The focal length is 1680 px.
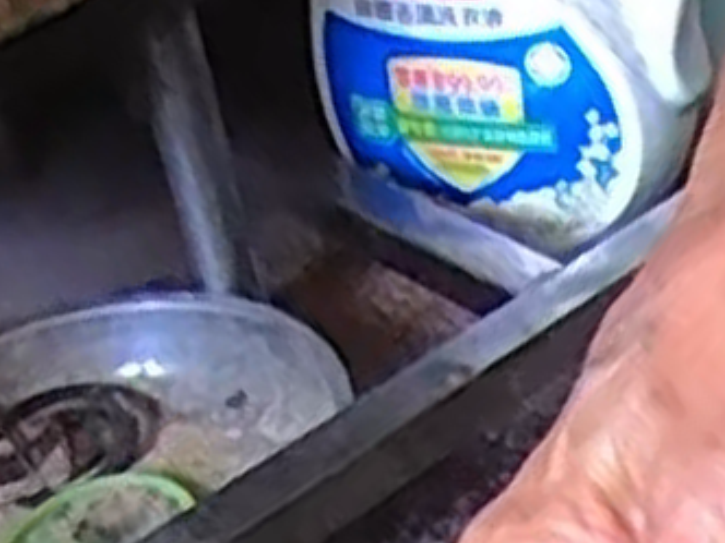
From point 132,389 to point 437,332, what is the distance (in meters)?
0.128

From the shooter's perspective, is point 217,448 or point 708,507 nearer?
point 708,507

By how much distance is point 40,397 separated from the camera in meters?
0.722

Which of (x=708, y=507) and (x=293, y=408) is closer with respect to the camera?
(x=708, y=507)

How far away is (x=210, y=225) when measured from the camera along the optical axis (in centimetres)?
70.0

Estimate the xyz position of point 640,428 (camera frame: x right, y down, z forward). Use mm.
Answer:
(40, 23, 242)

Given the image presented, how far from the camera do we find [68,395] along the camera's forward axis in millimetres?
723

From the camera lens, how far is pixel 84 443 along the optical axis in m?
0.702

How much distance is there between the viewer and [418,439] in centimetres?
57.2

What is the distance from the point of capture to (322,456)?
1.845 feet

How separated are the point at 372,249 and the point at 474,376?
22.2cm

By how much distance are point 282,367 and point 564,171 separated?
0.474 ft

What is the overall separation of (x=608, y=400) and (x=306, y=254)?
54.9 cm

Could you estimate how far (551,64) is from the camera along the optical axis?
0.690 metres

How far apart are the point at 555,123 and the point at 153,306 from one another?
186 mm

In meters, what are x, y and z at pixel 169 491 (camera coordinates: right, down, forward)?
(-0.073, 0.084, 0.665)

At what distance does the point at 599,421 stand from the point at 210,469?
44.7 cm

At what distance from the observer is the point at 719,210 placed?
10.36 inches

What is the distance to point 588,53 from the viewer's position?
26.84 inches

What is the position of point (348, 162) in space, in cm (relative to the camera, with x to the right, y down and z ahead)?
(-0.6, -5.0, 77.1)
